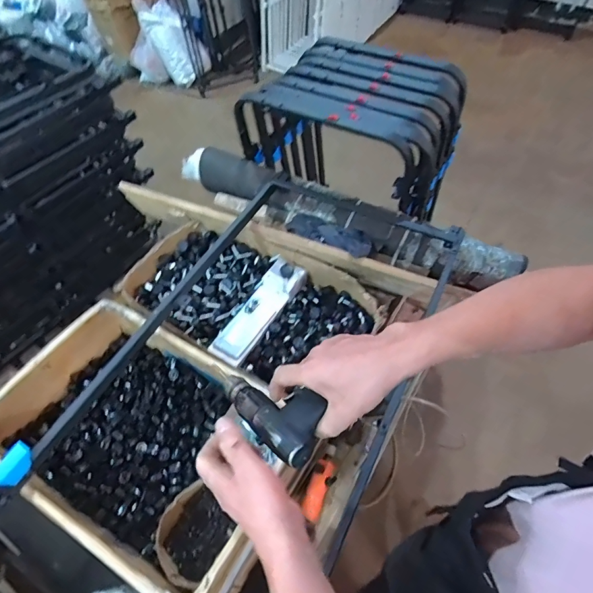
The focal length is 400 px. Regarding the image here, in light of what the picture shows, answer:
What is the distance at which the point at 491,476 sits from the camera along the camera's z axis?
1.479m

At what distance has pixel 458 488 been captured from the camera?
146.1cm

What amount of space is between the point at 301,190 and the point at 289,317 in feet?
1.035

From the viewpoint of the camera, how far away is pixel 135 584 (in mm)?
570

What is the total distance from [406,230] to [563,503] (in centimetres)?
67.9

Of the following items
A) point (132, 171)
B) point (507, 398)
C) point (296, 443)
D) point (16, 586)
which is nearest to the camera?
point (296, 443)

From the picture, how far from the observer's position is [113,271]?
6.421ft

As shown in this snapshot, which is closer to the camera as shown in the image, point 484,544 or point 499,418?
point 484,544

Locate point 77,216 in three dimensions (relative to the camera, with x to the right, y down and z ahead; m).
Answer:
(-0.999, -0.365, 1.817)

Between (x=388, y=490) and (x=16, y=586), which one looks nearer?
(x=16, y=586)

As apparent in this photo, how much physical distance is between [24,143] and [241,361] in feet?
4.283

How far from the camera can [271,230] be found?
991 mm

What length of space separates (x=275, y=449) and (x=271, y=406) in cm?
5.4

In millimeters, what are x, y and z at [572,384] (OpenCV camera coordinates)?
(989, 315, 1429)

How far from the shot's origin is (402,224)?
3.035 ft

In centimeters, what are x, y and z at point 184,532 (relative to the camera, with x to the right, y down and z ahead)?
(-20.9, 43.7, 73.9)

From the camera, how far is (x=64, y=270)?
1703 mm

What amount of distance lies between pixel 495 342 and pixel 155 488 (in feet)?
2.182

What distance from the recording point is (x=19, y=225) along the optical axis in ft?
4.358

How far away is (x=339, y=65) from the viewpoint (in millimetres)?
1124

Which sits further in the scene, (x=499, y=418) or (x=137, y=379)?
(x=499, y=418)

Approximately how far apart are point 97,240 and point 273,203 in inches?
48.92

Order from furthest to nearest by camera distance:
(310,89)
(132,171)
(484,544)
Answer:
(132,171)
(310,89)
(484,544)
